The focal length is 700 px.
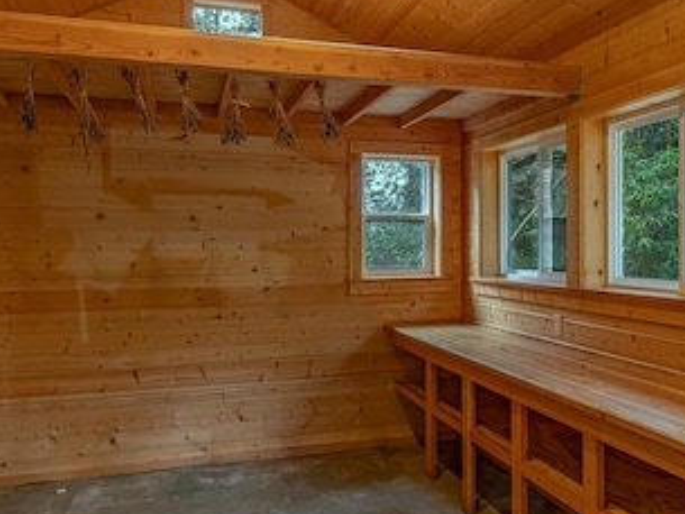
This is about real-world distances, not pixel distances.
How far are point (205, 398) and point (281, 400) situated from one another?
519mm

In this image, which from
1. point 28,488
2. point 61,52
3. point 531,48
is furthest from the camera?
point 28,488

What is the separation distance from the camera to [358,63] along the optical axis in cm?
332

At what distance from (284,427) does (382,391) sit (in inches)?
29.9

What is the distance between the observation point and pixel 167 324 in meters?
4.99

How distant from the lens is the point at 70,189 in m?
4.86

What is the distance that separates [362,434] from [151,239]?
204 centimetres

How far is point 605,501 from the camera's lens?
2.57 metres

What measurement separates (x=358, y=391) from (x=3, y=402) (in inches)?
89.6

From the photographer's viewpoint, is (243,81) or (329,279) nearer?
(243,81)

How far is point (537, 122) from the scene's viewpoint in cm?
412

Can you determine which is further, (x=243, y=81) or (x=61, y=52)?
(x=243, y=81)

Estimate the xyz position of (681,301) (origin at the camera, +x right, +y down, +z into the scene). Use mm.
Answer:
(1429, 188, 2763)

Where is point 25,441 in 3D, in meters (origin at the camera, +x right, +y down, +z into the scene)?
(-1.97, 1.18, 4.80)

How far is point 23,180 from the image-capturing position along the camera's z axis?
4798 mm

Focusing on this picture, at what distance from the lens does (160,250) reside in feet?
16.3

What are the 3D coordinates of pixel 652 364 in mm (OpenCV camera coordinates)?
(1390, 483, 2954)

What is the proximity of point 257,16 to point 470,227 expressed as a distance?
2098 millimetres

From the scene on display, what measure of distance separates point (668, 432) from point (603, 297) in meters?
1.38

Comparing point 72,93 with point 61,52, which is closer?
point 61,52

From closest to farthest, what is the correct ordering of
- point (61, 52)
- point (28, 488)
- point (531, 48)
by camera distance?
point (61, 52), point (531, 48), point (28, 488)

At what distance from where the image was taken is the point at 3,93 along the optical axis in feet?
15.3

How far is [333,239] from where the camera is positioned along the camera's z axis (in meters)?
5.19
